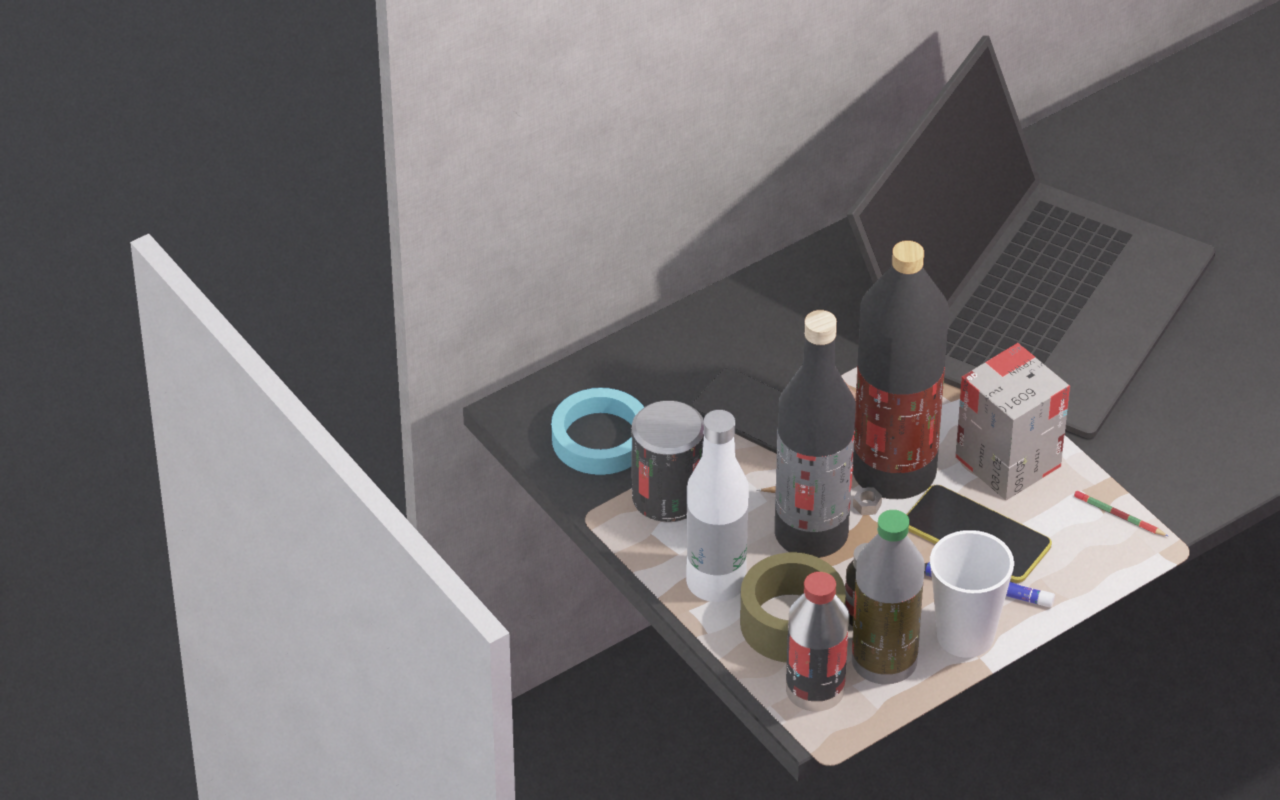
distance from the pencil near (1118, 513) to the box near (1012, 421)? 0.16 metres
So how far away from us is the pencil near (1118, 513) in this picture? 4.24 metres
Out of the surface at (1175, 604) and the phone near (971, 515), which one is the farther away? the surface at (1175, 604)
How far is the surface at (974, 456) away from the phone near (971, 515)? 0.07 metres
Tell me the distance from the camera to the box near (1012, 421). 4.18 metres
